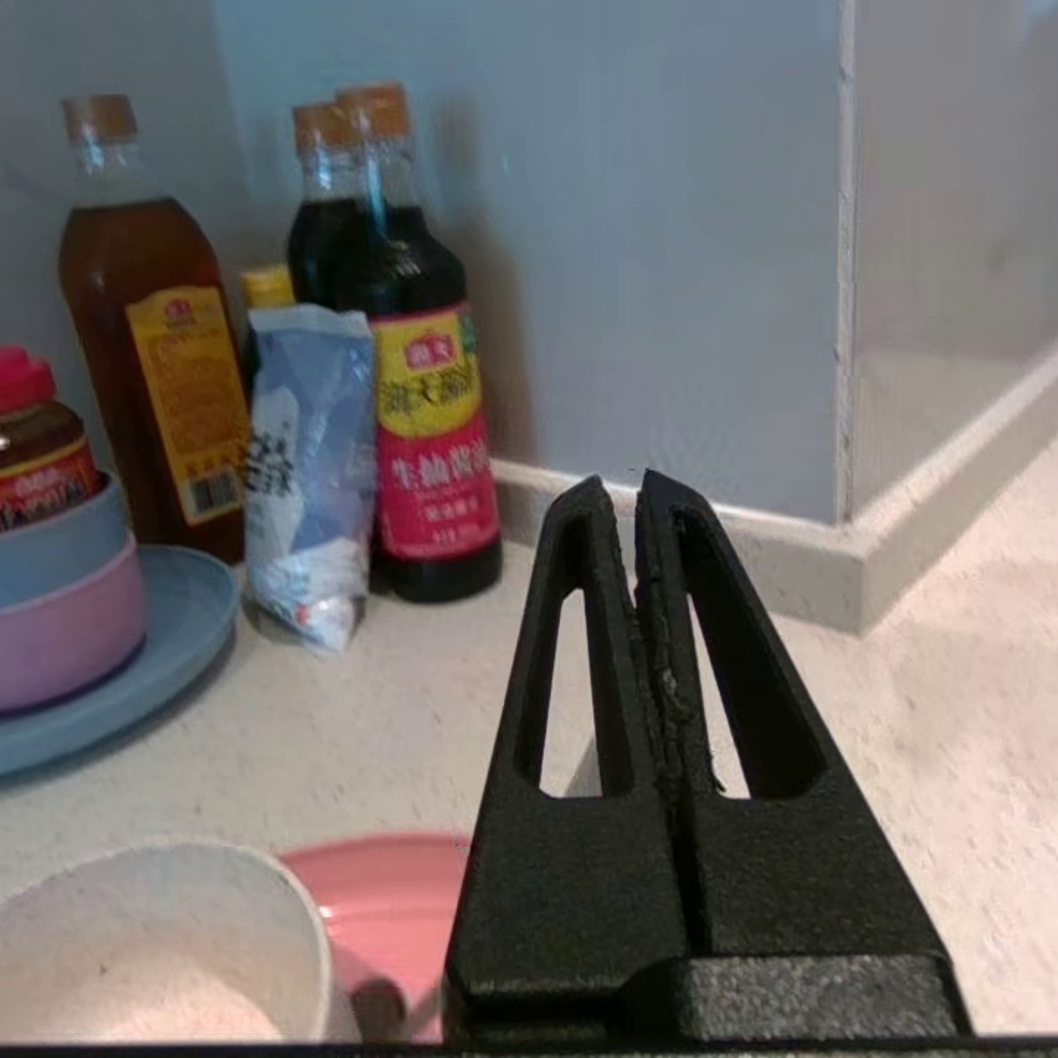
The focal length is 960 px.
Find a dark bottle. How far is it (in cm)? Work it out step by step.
Position in the image: (391, 269)
Edge pixels: (359, 86), (453, 598)
Span in the image = √((453 − 359)² + (598 − 86)²) = 521 px
Physical span ≈ 25.1 cm
Depth = focal length × physical span ÷ span in the image = 960 × 25.1 ÷ 521 = 46.2 cm
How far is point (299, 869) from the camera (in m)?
0.300
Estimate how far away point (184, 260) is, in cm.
52.3
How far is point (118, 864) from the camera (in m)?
0.267
